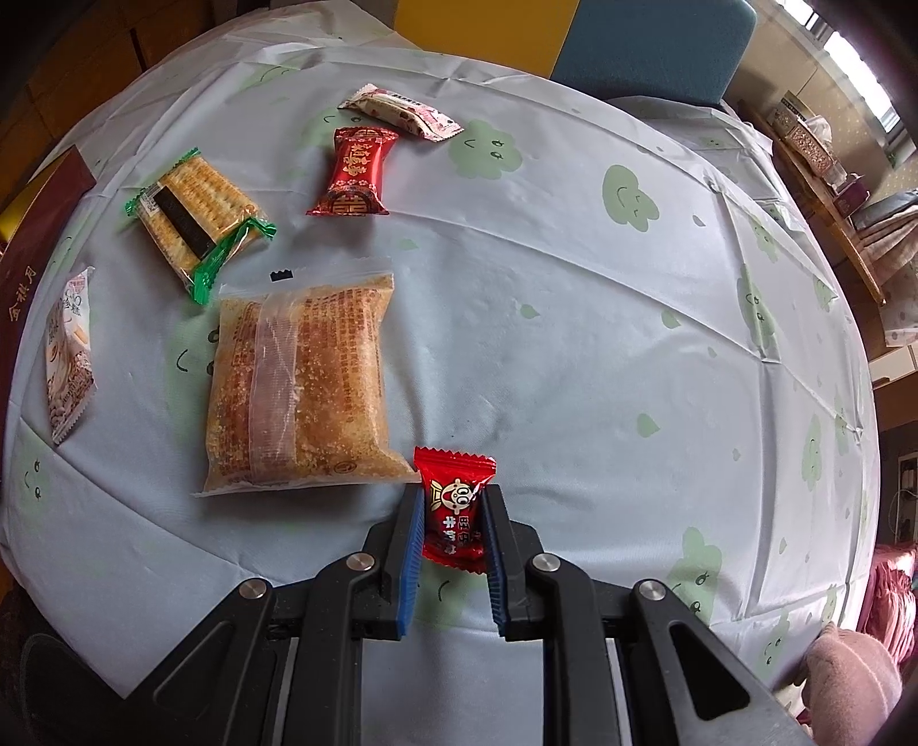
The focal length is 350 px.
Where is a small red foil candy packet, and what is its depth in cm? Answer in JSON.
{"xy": [454, 477], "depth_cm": 11.9}
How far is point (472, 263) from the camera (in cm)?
14.9
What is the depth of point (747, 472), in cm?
14.5
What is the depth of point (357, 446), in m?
0.10
